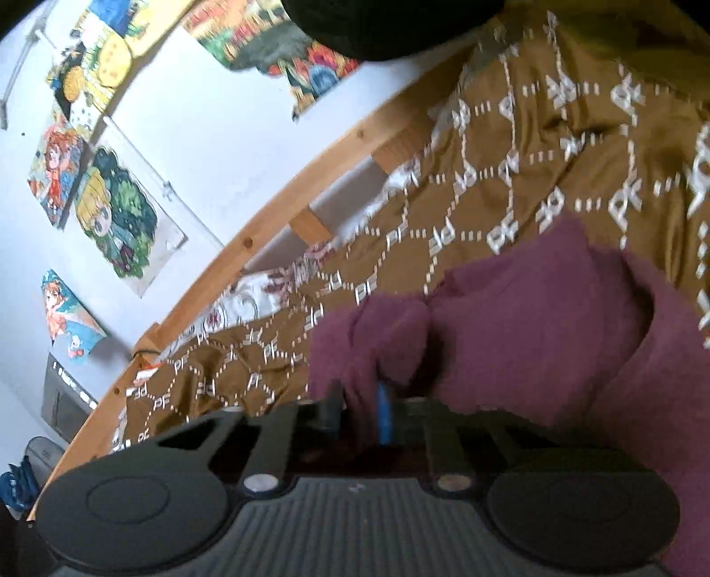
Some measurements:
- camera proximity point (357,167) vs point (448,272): point (448,272)
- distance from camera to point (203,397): 45 cm
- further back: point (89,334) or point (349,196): point (89,334)
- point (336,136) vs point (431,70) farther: point (336,136)
